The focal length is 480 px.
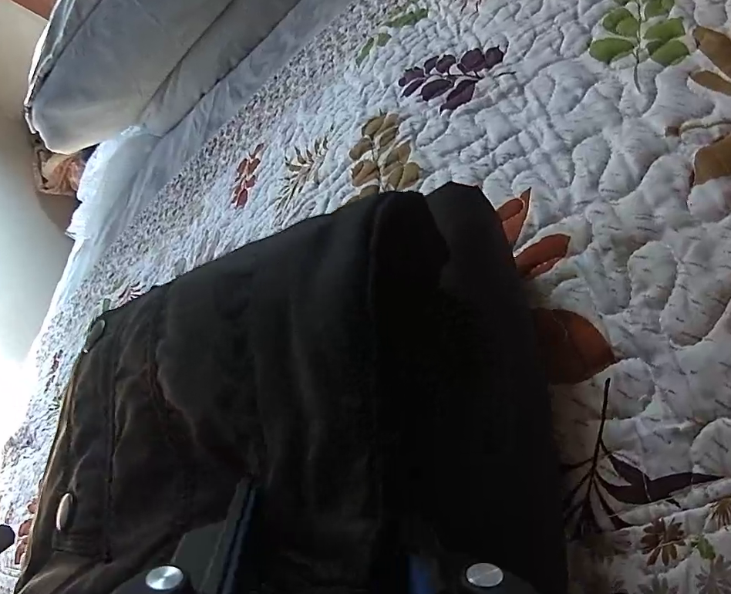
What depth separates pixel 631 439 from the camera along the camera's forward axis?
124 millimetres

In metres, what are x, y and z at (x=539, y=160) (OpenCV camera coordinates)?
(0.080, -0.065, 0.202)

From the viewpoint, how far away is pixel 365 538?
0.09 meters

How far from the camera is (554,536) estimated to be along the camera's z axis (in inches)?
4.42

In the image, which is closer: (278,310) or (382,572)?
(382,572)

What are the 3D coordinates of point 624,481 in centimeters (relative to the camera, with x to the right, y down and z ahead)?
(7.9, 5.1, 11.8)

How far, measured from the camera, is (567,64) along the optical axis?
0.710ft

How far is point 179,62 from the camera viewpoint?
0.86 meters

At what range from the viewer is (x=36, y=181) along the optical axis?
5.987ft

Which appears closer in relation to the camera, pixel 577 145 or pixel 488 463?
pixel 488 463

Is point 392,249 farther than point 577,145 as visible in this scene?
No

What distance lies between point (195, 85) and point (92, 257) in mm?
462

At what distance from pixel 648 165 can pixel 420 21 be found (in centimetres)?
29.8

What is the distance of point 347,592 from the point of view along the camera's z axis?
0.285 feet

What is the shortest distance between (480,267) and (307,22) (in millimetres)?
735

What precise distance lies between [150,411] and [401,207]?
101mm

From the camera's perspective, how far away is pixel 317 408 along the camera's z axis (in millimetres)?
105

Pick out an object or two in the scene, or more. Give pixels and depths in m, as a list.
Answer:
- pants [325,343]: 0.110 m
